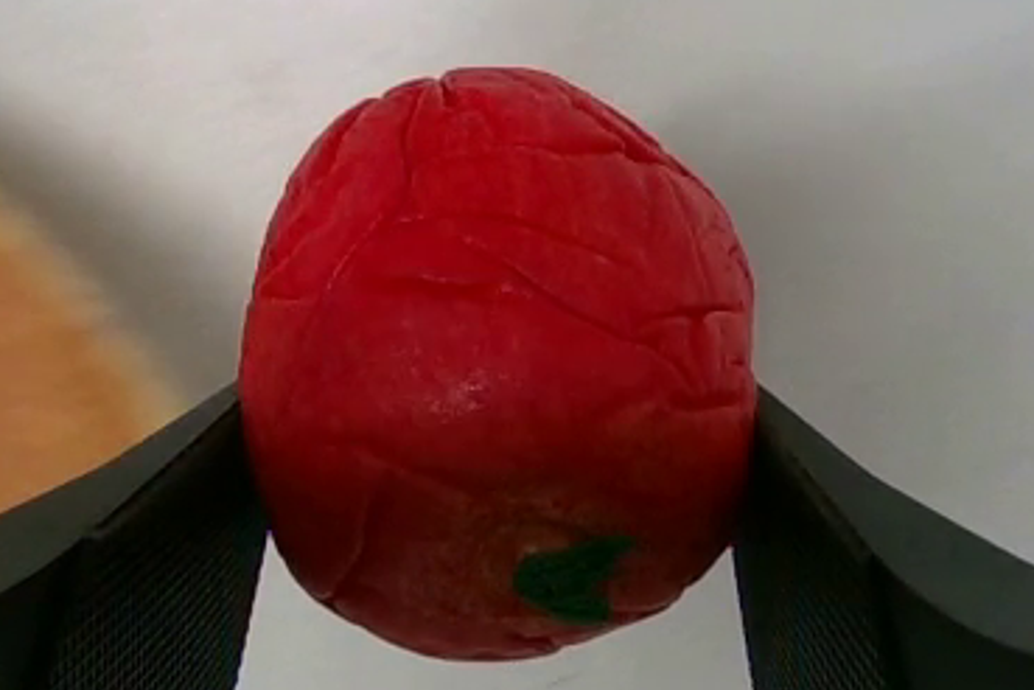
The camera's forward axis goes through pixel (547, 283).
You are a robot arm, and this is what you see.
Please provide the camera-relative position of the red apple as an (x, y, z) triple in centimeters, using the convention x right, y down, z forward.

(-0.5, 0.7, 10.7)

